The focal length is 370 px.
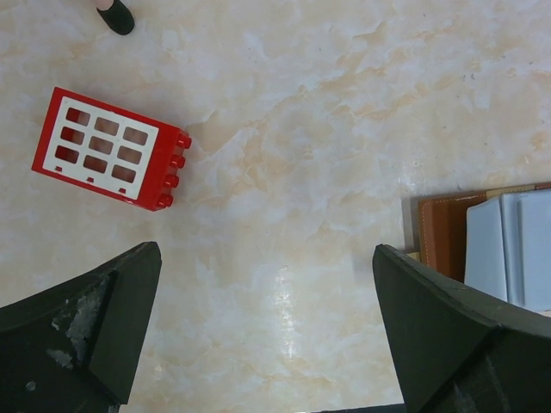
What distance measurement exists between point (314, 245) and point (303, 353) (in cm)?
9.1

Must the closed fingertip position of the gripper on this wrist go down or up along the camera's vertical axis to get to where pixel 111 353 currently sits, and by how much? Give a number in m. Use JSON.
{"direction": "down", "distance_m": 0.022}

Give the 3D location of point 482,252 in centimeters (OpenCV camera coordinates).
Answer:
(16.4, 3.7, 30.0)

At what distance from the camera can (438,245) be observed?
0.29 meters

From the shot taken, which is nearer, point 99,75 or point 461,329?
point 461,329

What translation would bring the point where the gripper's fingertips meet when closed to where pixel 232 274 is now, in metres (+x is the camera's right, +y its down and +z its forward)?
(-0.030, 0.037, 0.156)

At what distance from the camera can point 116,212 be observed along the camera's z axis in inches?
11.78

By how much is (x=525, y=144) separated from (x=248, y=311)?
26.2 cm

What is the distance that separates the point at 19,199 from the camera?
0.30 metres

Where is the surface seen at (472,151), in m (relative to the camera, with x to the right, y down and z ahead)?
(0.157, -0.044, 0.302)

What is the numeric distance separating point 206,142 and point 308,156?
8.3 centimetres

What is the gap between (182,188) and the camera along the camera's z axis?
299mm

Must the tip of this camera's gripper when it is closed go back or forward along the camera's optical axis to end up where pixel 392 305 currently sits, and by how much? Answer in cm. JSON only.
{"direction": "back", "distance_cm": 2.2}

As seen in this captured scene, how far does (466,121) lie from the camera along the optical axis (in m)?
0.30

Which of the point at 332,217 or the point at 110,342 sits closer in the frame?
the point at 110,342

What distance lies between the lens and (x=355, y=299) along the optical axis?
30.9 centimetres

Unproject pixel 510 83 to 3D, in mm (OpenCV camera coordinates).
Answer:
(186, -97, 298)

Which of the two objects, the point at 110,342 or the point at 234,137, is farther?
the point at 234,137

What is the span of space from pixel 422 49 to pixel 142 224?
0.26 metres

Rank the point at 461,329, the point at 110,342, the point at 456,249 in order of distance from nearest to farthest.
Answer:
1. the point at 461,329
2. the point at 110,342
3. the point at 456,249

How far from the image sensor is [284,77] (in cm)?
29.5

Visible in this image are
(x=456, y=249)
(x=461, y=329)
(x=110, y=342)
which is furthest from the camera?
(x=456, y=249)

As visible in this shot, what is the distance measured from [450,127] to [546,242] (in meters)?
0.12

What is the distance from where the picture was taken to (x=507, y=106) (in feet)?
0.98

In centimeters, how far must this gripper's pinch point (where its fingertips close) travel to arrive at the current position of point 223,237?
15.8

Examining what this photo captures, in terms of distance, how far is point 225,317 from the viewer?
1.009ft
